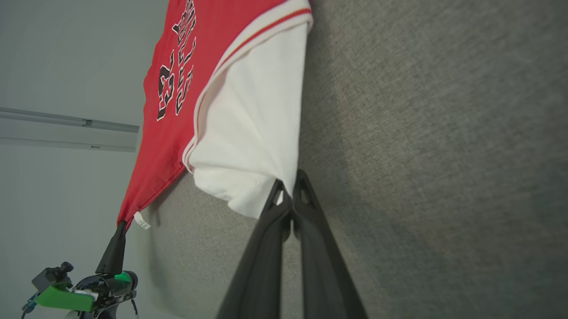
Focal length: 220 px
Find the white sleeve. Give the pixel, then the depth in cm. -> (252, 133), 12.5cm
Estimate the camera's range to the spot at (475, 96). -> Roughly 7.0cm
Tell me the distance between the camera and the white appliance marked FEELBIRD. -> This image doesn't seem to have a white appliance marked FEELBIRD in it.
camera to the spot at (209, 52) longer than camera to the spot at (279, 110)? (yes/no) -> Yes
